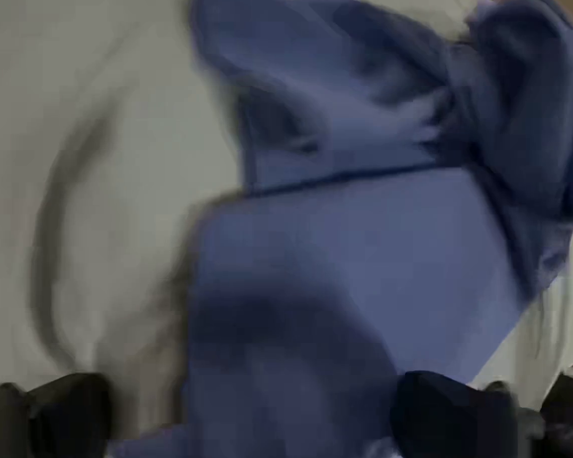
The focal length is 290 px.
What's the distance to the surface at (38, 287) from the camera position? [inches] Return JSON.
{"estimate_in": 3.0}
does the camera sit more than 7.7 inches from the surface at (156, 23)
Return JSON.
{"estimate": false}
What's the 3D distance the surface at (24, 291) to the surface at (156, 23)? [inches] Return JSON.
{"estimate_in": 5.2}
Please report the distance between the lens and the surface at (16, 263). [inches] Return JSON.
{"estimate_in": 2.9}
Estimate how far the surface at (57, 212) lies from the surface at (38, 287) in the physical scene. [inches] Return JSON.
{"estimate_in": 1.2}
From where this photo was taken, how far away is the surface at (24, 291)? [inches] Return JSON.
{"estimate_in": 2.9}
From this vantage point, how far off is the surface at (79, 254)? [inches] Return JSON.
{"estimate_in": 3.3}
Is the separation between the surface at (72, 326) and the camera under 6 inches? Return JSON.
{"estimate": true}
